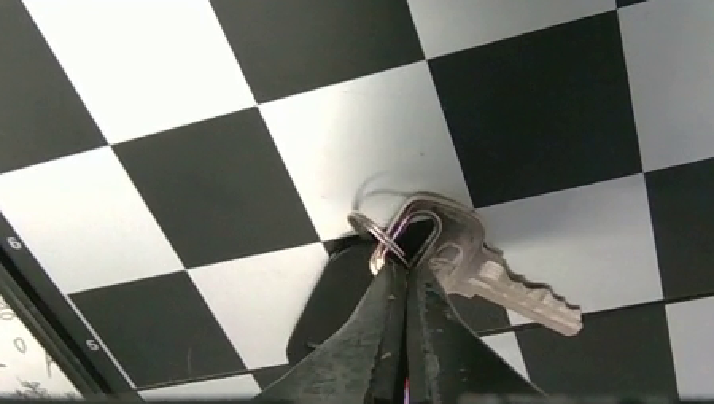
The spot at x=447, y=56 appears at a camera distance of 129 millimeters.
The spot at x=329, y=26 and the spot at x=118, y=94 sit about 47 millimeters from each other.
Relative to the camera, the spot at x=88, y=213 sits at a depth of 163 millimeters.
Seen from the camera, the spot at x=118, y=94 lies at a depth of 144 millimeters.
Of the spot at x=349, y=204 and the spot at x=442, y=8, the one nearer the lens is the spot at x=442, y=8.
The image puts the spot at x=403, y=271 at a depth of 139 millimeters.
